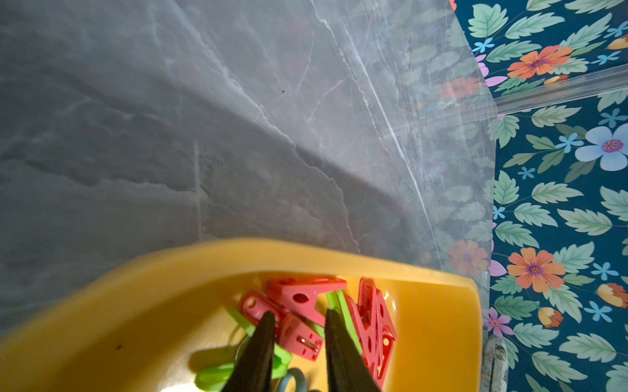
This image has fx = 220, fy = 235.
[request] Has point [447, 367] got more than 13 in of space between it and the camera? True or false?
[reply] False.
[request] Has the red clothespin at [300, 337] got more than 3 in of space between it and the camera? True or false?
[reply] True.
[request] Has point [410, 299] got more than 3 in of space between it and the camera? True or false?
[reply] True.
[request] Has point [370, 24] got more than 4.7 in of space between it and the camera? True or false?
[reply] True.
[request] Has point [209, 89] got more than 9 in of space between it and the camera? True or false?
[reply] False.
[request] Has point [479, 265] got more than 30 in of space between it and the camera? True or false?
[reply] False.
